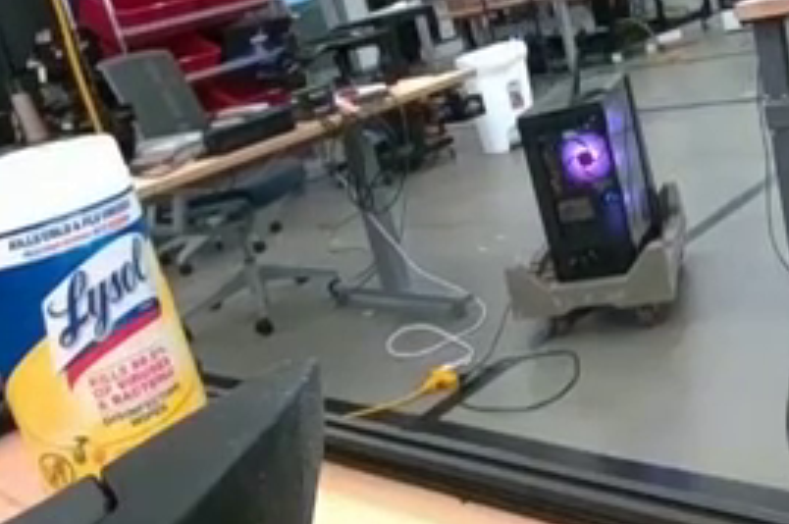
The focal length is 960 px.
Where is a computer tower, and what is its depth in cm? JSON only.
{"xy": [584, 145], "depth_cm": 250.7}
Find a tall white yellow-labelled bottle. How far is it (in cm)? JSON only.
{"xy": [33, 210], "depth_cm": 50.4}
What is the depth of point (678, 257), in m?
2.821
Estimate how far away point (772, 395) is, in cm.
208.7
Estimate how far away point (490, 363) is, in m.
2.623
